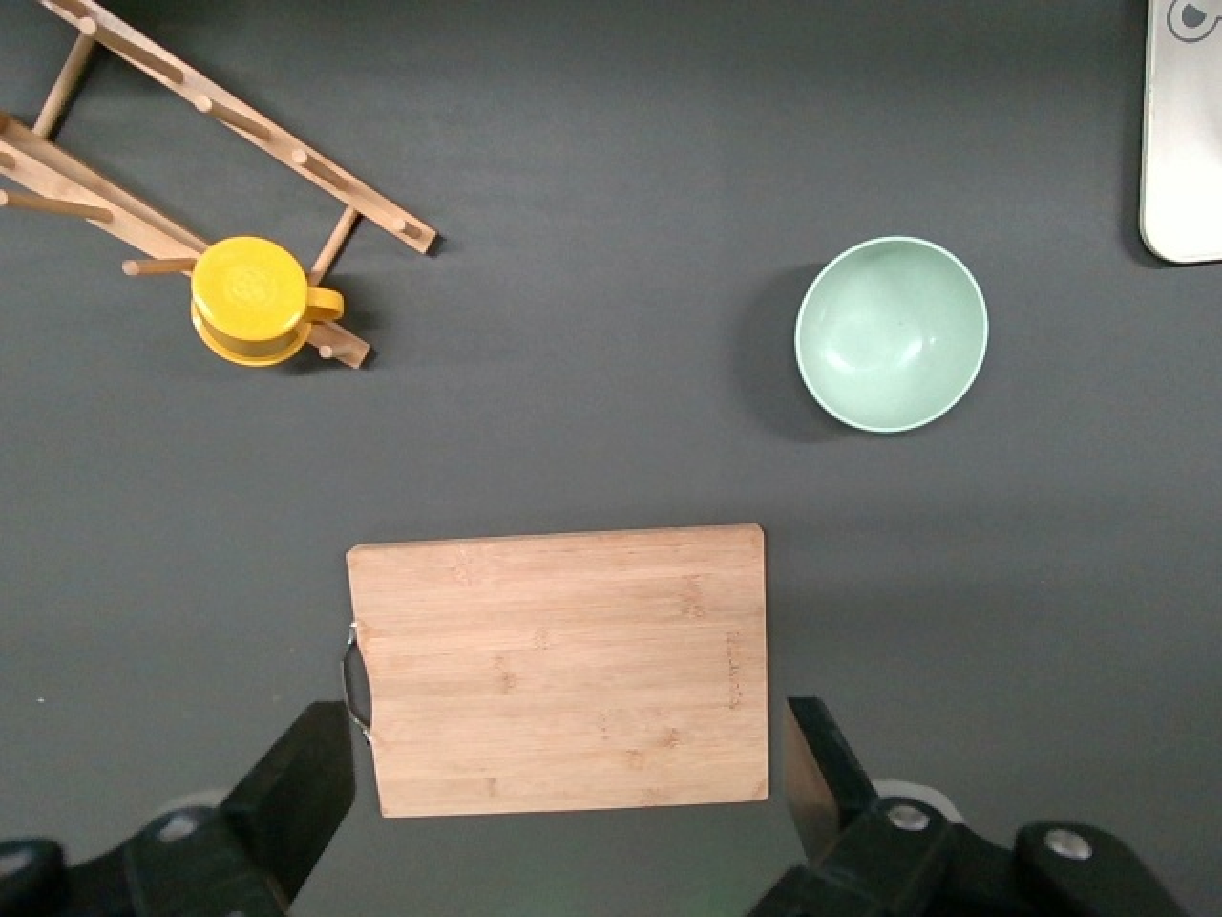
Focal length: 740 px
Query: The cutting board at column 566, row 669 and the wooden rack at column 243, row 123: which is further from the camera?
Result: The cutting board lies farther out.
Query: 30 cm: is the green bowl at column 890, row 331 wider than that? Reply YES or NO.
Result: NO
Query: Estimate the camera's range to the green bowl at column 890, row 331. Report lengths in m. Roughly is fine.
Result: 0.55 m or so.
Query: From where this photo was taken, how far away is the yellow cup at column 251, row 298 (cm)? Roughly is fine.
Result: It's 46 cm away.
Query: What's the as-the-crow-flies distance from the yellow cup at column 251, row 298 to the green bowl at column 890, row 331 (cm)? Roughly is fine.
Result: Approximately 44 cm.
